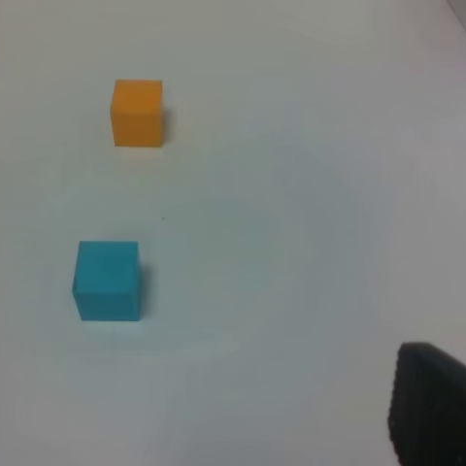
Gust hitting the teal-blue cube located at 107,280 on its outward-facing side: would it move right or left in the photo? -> Right.
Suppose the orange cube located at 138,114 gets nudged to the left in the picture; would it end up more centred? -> No.
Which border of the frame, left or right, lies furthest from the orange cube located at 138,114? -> Right.
